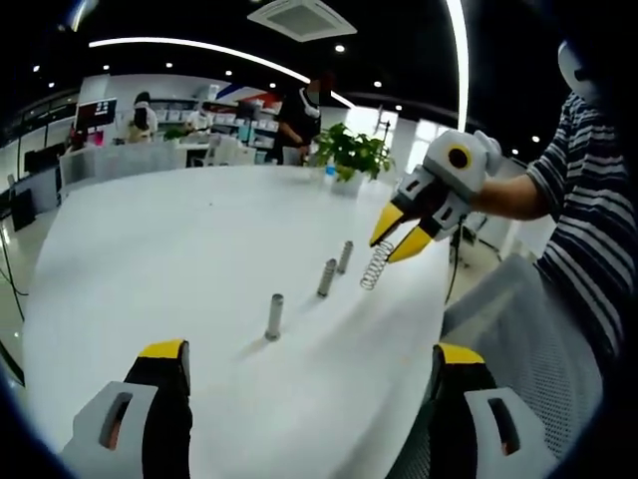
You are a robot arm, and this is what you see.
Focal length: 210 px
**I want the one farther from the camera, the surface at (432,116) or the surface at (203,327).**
My answer is the surface at (432,116).

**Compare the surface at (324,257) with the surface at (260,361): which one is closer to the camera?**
The surface at (260,361) is the nearer one.

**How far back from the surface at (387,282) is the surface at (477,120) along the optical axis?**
About 93 inches.

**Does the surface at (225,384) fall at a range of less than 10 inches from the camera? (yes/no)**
yes

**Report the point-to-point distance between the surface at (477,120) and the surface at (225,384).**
That's roughly 195 inches.

